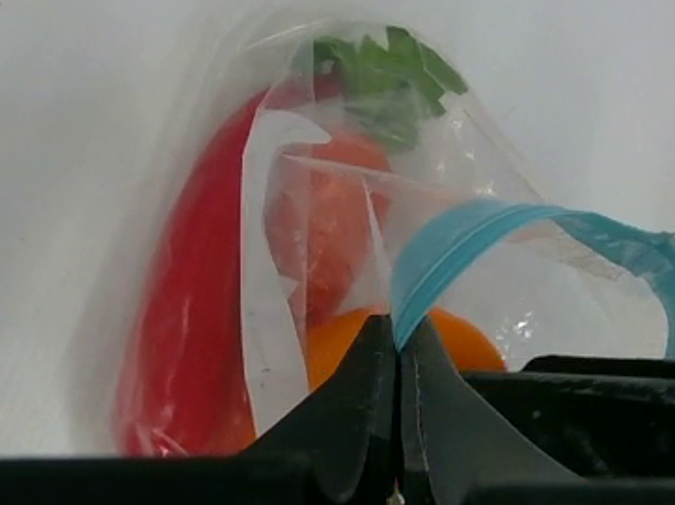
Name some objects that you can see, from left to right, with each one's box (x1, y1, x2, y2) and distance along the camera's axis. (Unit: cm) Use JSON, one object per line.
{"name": "red chili pepper", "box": [117, 80, 311, 455], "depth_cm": 23.0}
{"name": "green leaf", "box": [311, 37, 356, 73], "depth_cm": 27.9}
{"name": "green leaf", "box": [347, 95, 420, 153], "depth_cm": 29.7}
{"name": "green leaf", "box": [356, 63, 397, 101], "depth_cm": 29.1}
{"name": "green leaf", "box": [358, 35, 392, 73], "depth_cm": 29.1}
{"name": "green leaf", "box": [386, 26, 421, 69], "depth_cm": 30.0}
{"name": "green leaf", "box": [414, 71, 446, 116], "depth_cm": 30.8}
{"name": "green leaf", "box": [418, 43, 468, 95], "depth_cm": 30.9}

